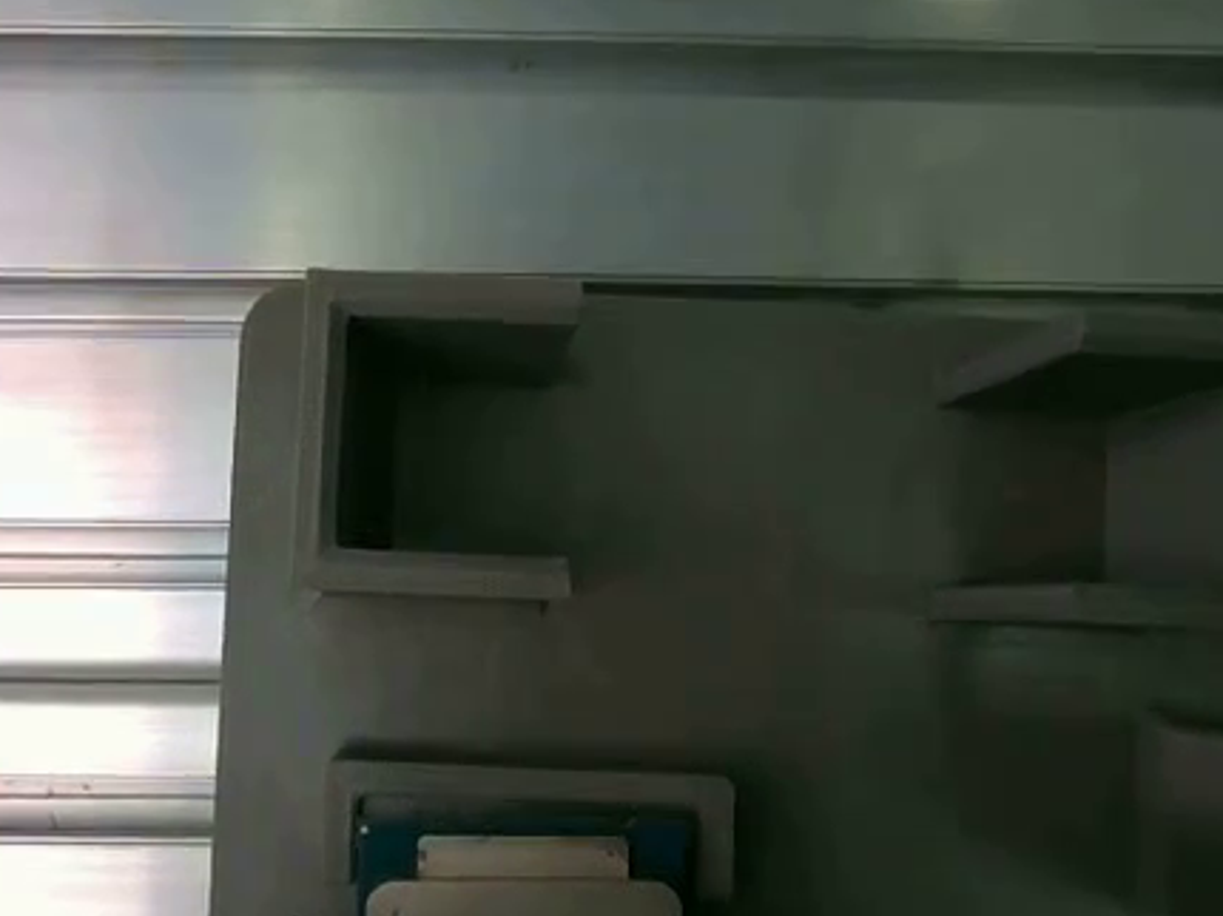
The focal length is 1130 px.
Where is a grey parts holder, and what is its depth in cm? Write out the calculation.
Position in the image: (405, 345)
Endpoints: (431, 594), (444, 276)
Size in the image = sqrt((444 - 431)**2 + (594 - 276)**2) = 318 px
True size ~ 3.8 cm
Distance from the camera = focal length * true size / size in the image = 1130 * 3.8 / 318 = 13.5 cm
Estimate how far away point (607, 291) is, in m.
0.18
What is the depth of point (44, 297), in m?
0.18
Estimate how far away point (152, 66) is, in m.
0.18
